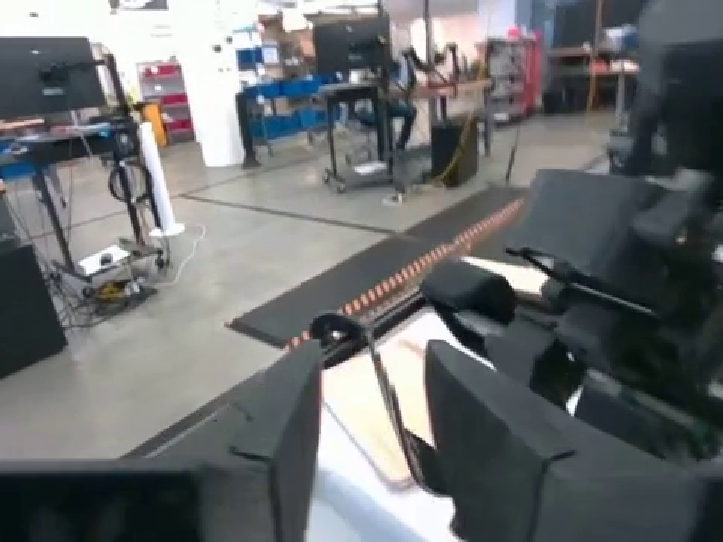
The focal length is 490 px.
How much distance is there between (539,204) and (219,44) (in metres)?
5.97

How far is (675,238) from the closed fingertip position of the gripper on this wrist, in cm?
9.6

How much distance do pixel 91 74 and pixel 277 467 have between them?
3441 mm

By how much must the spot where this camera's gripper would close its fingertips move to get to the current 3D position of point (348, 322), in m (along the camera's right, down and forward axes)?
(-0.020, 0.044, 0.493)

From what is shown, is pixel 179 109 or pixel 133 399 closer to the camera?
pixel 133 399

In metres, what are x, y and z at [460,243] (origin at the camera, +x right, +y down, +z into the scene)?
(0.615, -0.175, 3.128)

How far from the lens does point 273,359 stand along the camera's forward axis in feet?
7.06

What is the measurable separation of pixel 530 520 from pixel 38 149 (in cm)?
337.3

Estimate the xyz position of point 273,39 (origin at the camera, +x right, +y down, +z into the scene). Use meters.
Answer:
(-1.049, -2.736, 5.729)

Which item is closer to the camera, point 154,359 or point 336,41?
point 154,359

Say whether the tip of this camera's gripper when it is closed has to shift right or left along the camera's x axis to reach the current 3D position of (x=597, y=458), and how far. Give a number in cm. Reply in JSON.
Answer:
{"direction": "right", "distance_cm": 2.5}

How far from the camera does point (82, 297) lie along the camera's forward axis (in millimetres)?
2828

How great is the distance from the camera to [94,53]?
2841 mm

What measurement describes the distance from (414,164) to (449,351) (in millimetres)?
4766

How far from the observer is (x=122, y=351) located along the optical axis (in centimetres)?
230.8

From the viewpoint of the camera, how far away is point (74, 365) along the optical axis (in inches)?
87.24

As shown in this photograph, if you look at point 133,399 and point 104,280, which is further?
point 104,280

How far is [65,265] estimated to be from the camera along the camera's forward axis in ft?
9.59

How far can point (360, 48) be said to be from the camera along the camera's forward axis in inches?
163.11

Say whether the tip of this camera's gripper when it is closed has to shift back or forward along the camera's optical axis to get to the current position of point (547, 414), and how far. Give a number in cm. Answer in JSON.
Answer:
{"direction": "back", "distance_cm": 3.8}

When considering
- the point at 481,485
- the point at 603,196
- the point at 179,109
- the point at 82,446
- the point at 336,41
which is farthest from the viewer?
the point at 179,109

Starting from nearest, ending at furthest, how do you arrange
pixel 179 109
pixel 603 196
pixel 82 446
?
pixel 603 196 → pixel 82 446 → pixel 179 109

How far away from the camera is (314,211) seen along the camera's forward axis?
4.06 m

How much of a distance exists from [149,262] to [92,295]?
1.675ft

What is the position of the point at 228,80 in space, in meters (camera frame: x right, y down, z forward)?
(-1.520, -2.166, 5.471)

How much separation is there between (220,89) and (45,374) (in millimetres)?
4175

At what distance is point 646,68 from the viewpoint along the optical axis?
0.577 feet
